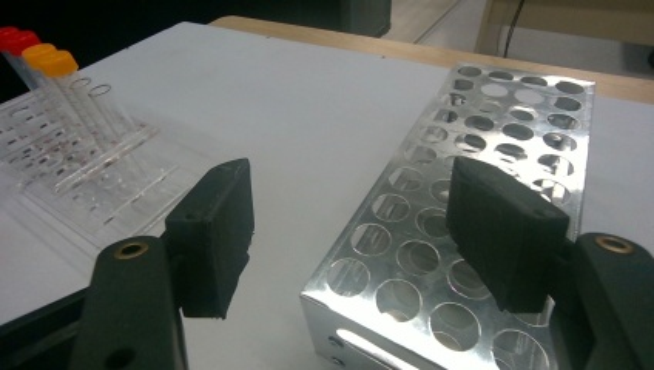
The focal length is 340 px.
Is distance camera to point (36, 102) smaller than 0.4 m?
yes
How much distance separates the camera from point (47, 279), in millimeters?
Roughly 245 mm.
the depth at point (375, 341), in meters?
That's 0.138 m.
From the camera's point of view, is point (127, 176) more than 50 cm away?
no
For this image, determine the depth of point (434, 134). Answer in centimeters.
Close to 21.8 cm.
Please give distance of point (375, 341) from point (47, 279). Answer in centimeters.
It's about 25.0 cm.
